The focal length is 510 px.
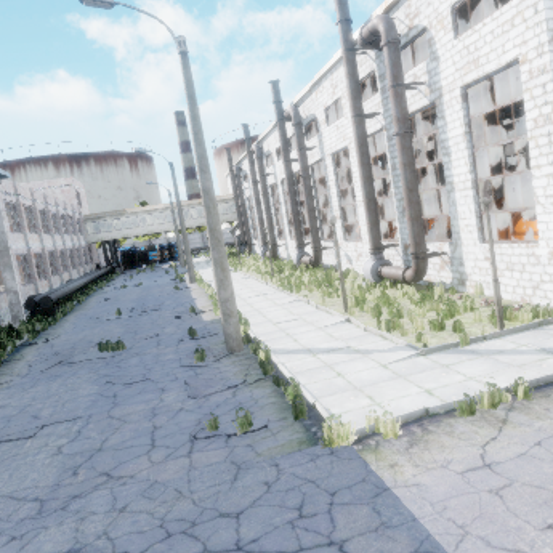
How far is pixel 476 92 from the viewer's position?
17034 mm

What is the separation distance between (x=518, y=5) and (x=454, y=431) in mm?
11569

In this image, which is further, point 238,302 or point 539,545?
point 238,302

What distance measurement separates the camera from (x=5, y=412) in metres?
13.0

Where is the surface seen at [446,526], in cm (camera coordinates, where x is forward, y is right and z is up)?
(555, 188, -274)

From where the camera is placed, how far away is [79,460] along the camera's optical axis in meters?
9.23

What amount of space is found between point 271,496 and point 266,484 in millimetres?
325

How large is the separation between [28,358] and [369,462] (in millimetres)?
16287

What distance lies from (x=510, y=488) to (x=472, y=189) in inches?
491

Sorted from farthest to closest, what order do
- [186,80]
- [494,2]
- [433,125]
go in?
[433,125] → [494,2] → [186,80]

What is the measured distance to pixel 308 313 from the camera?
19.2m

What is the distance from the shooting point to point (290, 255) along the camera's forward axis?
4386 centimetres

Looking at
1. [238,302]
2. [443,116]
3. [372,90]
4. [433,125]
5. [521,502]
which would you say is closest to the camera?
[521,502]

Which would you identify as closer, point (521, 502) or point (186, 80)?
point (521, 502)

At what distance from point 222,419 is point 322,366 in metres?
3.19

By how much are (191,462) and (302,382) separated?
3.61 metres

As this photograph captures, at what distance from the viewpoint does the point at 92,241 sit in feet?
214

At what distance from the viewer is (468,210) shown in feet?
55.8

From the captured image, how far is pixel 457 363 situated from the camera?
10760 mm

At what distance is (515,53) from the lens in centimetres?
1353

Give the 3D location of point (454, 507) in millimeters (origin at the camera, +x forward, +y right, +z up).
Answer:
(5859, 2078, -2671)

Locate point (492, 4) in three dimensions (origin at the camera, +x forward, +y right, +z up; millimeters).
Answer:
(20627, 9048, 11335)

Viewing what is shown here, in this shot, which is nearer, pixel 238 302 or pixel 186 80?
pixel 186 80
